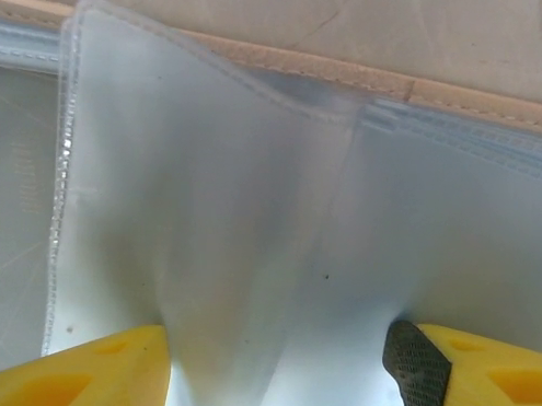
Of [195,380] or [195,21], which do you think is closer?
[195,21]

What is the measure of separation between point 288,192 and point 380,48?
3.0cm

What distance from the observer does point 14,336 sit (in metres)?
0.112

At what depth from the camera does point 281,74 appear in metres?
0.073

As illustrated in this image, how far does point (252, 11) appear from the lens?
7.0 centimetres

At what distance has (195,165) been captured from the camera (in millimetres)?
80

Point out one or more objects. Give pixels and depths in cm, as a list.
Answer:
- card holder (208, 192): 8.2 cm

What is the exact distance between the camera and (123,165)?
8.2 centimetres

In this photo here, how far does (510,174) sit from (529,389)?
0.036m

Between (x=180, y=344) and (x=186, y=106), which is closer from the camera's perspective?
(x=186, y=106)

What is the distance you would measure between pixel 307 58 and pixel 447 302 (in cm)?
5.6

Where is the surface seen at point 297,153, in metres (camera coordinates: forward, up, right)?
(0.077, 0.009, 0.005)

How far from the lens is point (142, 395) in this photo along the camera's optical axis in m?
0.078

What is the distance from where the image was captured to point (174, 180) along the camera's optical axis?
0.082 meters

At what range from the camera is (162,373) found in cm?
8.9

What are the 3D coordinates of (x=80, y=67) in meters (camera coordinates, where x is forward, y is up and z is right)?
(0.076, 0.024, -0.034)

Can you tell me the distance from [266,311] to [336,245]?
2.2 centimetres
